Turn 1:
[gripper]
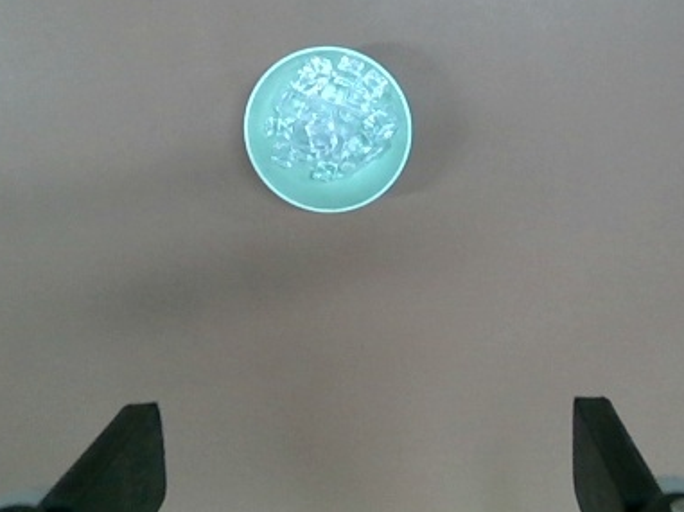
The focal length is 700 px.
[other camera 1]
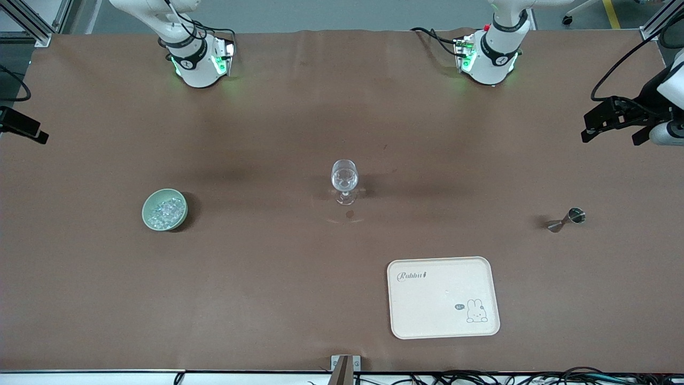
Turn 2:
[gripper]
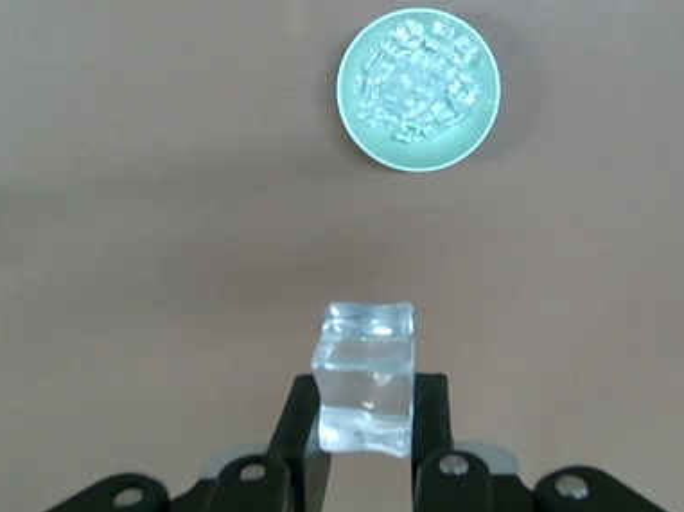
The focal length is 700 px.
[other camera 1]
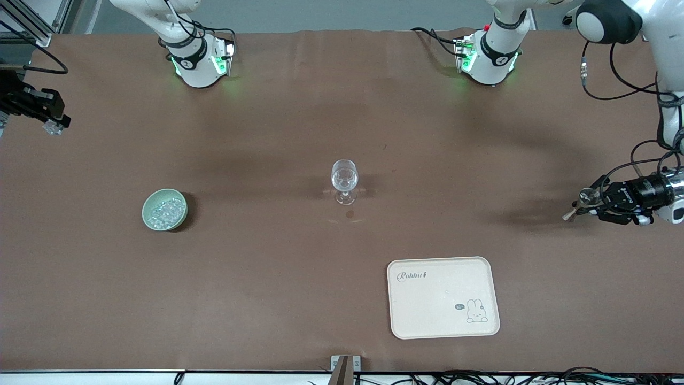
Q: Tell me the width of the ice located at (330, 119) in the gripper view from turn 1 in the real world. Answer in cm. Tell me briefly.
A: I'd say 10.0 centimeters.
